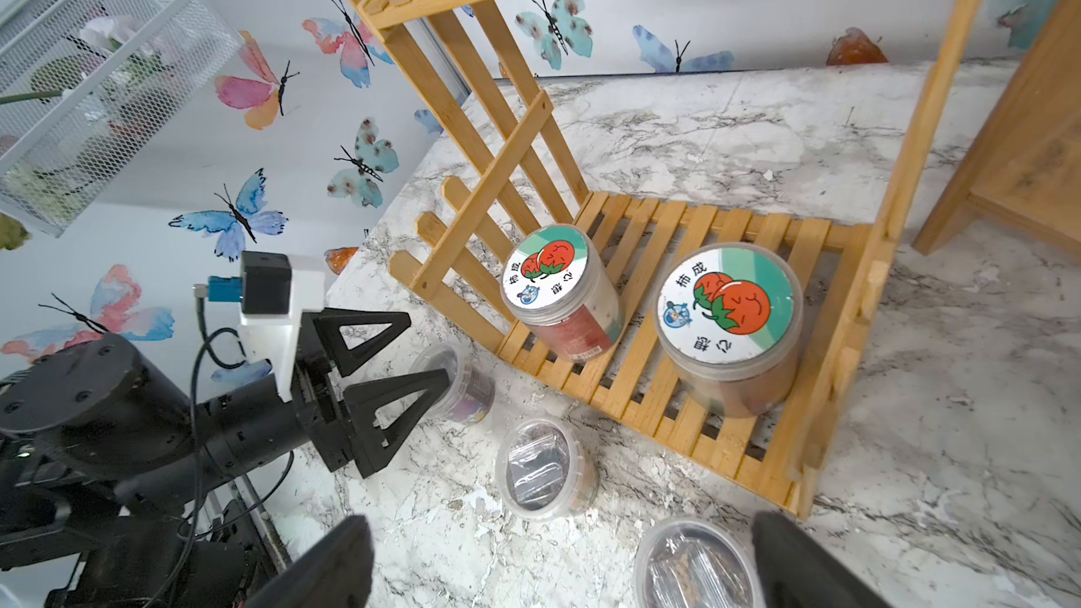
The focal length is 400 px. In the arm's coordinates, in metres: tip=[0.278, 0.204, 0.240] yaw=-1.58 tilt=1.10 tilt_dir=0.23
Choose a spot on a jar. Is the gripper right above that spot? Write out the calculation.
Jar: at (730, 299)
Where the gripper would land: (686, 577)
Error right in the picture ≈ 0.057 m
Error up in the picture ≈ 0.132 m
Picture right, in the arm's axes = (cos(yaw), sin(yaw)) = (cos(-1.58), sin(-1.58)) = (-0.009, -1.000)
Picture up, in the arm's axes = (-sin(yaw), cos(yaw)) = (1.000, -0.009)
Move = error right × picture right + error up × picture up = 0.057 × (-0.009, -1.000) + 0.132 × (1.000, -0.009) = (0.131, -0.058) m
Goal = tip + move = (0.278, 0.204) + (0.131, -0.058) = (0.409, 0.146) m
Distance to move = √(0.131² + (-0.058)²) = 0.143 m
Lined up (within 0.02 m)? 0.143 ≥ 0.02, so no
